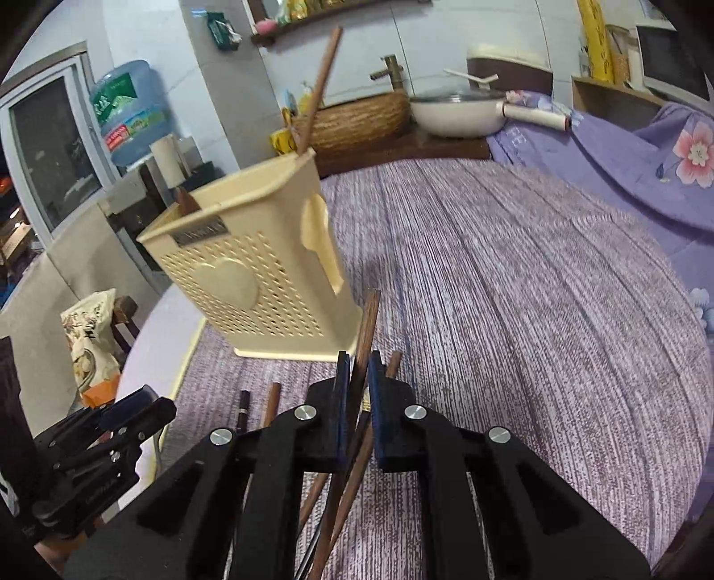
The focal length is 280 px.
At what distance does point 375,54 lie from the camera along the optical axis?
0.782 m

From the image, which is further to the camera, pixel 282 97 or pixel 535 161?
pixel 282 97

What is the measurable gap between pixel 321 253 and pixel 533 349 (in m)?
0.179

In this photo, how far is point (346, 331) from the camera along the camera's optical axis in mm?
220

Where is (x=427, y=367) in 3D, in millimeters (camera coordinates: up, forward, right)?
(-61, 200, 54)

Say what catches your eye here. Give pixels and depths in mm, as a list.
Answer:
- purple striped tablecloth (513,277): 240 mm

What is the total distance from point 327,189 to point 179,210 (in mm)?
360

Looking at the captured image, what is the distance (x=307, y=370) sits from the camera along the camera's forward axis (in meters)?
0.228

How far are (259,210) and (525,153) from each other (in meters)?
0.673

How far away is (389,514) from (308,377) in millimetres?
131

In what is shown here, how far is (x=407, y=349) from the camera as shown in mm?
218

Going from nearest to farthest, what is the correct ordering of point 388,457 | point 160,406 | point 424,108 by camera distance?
point 388,457 → point 160,406 → point 424,108

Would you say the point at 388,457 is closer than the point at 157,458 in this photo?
Yes

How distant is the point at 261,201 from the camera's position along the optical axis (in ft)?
0.415

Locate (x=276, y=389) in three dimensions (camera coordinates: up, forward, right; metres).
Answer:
(-0.087, 0.217, -0.069)

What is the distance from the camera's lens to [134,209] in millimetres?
702

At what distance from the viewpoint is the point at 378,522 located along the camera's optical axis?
12.4 centimetres

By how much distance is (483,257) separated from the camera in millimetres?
272
